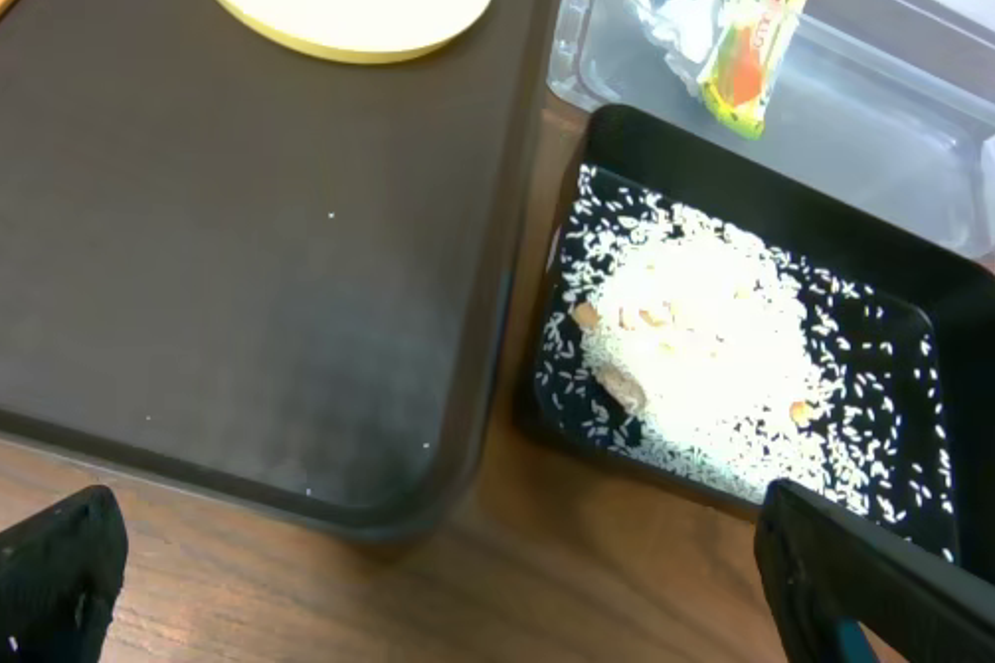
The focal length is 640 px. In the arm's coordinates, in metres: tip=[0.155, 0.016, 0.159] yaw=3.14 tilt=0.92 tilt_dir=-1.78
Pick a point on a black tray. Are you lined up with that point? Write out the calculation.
Black tray: pixel (159, 258)
Spot straight below the gripper: (310, 588)
Error right in the picture ~ -0.078 m
Error up in the picture ~ 0.130 m
Picture right, in the arm's axes = (cos(yaw), sin(yaw)) = (cos(3.14), sin(3.14)) = (-1.000, 0.002)
Picture up, in the arm's axes = (-sin(yaw), cos(yaw)) = (-0.002, -1.000)
Move = error right * picture right + error up * picture up = -0.078 * (-1.000, 0.002) + 0.130 * (-0.002, -1.000) = (0.078, -0.130) m
New position = tip + move = (0.155, 0.016) + (0.078, -0.130) = (0.233, -0.114) m
Length of the move = sqrt(0.078**2 + (-0.130)**2) = 0.152 m
Lined up (within 0.02 m)? 0.152 >= 0.02, so no
